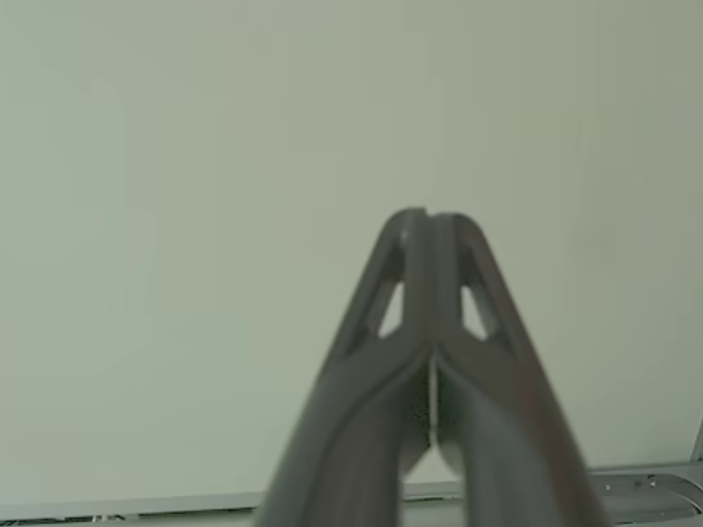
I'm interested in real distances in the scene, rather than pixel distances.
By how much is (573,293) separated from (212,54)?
1.392 feet

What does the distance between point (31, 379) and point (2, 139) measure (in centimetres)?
27.1

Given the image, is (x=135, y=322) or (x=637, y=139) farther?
(x=135, y=322)

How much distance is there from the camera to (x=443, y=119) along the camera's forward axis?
2.249 feet

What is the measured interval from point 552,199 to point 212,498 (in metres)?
0.52

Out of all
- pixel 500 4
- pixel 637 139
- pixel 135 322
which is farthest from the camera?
pixel 135 322

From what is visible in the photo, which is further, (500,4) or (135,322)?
(135,322)

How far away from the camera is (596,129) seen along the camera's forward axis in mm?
694

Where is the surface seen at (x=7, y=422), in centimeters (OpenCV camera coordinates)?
(-35.3, 16.1, 86.9)

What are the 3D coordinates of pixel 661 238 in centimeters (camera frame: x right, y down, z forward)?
(30.4, -2.4, 76.5)

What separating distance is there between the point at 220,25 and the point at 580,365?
20.36 inches

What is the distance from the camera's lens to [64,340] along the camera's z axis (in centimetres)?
80.5

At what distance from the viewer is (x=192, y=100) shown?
2.182 feet

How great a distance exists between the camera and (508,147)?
0.70m

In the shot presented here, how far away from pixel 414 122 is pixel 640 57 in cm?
20.2

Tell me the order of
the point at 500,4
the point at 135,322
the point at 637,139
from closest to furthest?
the point at 500,4, the point at 637,139, the point at 135,322

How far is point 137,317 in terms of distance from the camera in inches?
31.25

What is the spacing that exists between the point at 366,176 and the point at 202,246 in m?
0.17

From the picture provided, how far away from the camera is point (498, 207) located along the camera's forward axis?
0.74 meters

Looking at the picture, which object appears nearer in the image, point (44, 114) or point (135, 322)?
point (44, 114)

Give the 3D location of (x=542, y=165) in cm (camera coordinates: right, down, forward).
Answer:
(17.6, -8.9, 71.6)

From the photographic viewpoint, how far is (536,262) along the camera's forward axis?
2.557ft

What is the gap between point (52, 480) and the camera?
925 mm
